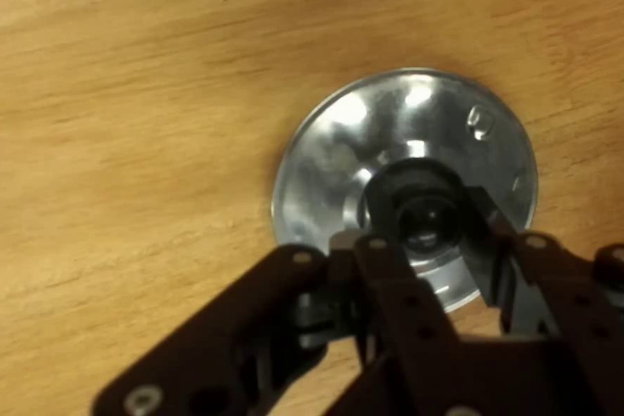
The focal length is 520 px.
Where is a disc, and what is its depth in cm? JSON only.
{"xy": [408, 113], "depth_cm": 17.1}
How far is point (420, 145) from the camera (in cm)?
17.3
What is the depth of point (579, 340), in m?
0.09
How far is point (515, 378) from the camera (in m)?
0.09
